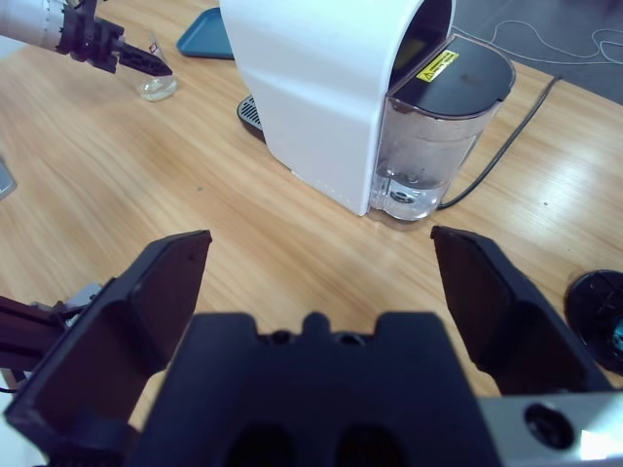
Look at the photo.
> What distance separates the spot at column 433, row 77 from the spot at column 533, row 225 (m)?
From the spot at column 433, row 77 to the spot at column 533, row 225 it is 0.233 m.
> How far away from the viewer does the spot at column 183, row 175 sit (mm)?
From the viewpoint of this photo, the spot at column 183, row 175 is 417 mm away.
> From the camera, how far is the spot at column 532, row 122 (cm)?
The spot at column 532, row 122 lies at roughly 42.1 cm from the camera.
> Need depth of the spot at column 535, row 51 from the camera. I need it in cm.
The camera is separated from the spot at column 535, row 51 by 166.6 cm.
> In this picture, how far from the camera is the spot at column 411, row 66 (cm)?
Along the camera's viewing axis, the spot at column 411, row 66 is 23.0 cm out.
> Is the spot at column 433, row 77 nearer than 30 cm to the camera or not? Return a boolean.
True
